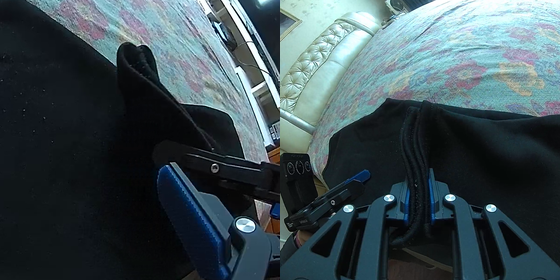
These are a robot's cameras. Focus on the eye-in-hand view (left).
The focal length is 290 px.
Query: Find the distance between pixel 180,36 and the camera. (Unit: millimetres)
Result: It's about 560 mm away.
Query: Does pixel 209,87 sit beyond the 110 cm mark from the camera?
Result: no
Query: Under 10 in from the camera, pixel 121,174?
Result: yes
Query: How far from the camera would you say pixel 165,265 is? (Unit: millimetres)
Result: 215 mm or so.
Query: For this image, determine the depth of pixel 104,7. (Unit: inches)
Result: Depth: 13.1 in.
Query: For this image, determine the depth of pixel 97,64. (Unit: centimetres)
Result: 23.1 cm, roughly.
